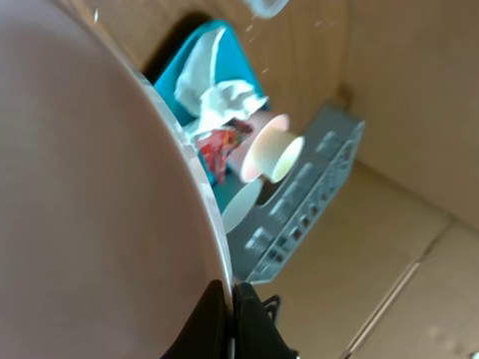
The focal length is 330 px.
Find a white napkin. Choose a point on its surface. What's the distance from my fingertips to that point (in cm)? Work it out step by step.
Where the fingertips would meet: pixel (227, 295), depth ≈ 9.5 cm
White napkin: pixel (222, 101), depth ≈ 34.9 cm
Ahead = object depth − fingertip depth = 34.9 − 9.5 = 25.4 cm
Right of the fingertips ≈ -0.9 cm
Down from the fingertips ≈ -12.0 cm
Straight-line distance = √(ahead² + right² + down²) = √(25.4² + (-0.9)² + (-12.0)²) = 28.1 cm
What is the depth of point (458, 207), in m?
0.994
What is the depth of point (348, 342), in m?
1.080
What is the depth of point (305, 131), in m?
0.776
